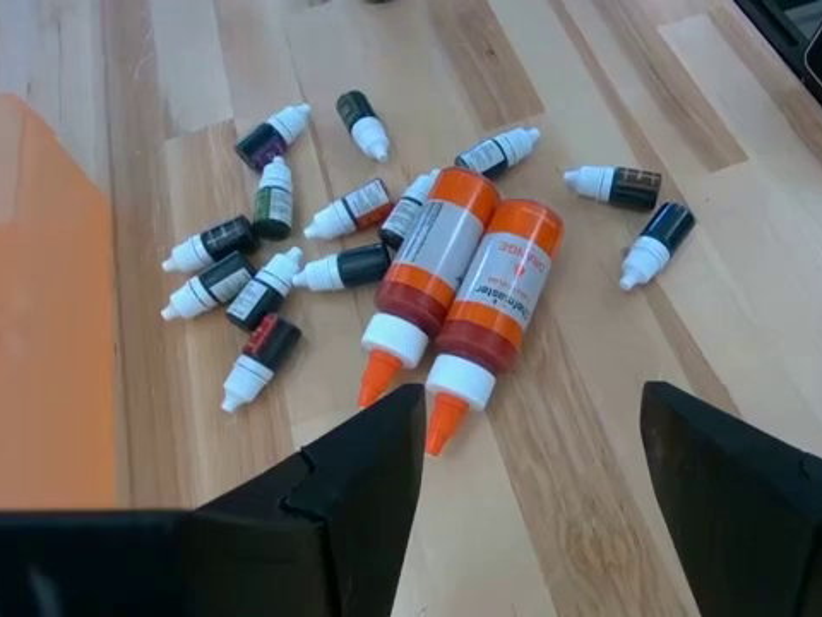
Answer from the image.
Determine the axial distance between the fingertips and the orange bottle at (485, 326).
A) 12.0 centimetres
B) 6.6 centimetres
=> A
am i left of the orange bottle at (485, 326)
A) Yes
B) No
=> B
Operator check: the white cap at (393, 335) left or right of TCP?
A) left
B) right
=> A
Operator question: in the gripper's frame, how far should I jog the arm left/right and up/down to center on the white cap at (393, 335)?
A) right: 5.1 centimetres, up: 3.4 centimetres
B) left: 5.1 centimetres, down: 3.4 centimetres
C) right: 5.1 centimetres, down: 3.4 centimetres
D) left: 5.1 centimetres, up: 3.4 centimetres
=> B
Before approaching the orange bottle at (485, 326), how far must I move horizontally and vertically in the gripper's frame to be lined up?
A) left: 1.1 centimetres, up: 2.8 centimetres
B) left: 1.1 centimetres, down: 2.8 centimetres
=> B
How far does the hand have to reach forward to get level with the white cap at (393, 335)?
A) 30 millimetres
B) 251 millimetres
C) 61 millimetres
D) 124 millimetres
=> D
